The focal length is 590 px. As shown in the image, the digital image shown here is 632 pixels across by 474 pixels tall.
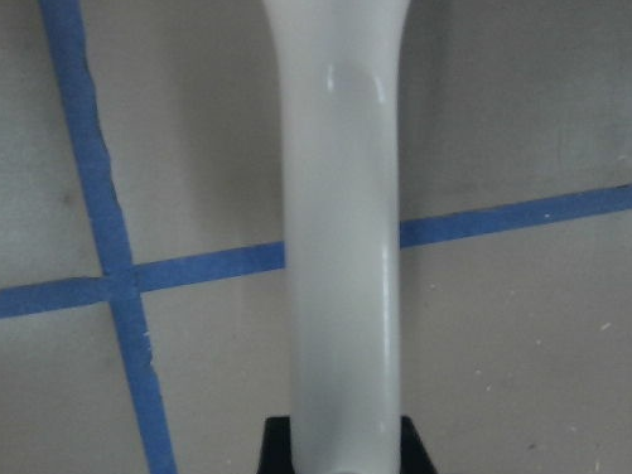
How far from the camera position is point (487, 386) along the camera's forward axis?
0.773 ft

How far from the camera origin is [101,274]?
17.9 cm

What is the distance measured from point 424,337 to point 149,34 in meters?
0.140

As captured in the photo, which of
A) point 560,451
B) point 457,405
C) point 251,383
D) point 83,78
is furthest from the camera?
point 560,451

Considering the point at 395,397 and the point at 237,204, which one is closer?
the point at 395,397

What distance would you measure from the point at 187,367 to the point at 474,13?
0.481 feet

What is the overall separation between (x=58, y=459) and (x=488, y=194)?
175 mm

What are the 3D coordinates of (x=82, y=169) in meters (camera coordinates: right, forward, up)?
(-0.067, 0.167, 0.019)

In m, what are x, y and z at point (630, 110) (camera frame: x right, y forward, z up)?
(0.108, 0.205, 0.044)

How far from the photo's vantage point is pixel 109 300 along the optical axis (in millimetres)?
183

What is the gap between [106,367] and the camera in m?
0.191

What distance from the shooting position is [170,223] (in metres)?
0.179

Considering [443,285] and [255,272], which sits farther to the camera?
[443,285]

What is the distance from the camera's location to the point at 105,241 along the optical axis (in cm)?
17.6

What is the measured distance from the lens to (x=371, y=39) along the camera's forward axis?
0.116 m

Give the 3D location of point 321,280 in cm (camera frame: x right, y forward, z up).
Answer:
(0.1, 12.0, -0.9)

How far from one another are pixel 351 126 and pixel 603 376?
0.632 feet

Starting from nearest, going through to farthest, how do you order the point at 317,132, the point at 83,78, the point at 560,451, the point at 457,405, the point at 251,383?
the point at 317,132 → the point at 83,78 → the point at 251,383 → the point at 457,405 → the point at 560,451

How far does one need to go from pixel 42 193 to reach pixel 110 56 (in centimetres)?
4.4

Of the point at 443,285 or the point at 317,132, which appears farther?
the point at 443,285

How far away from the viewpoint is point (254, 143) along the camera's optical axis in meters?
0.177

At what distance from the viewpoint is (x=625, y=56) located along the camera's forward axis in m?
0.197

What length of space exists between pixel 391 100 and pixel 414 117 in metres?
0.068
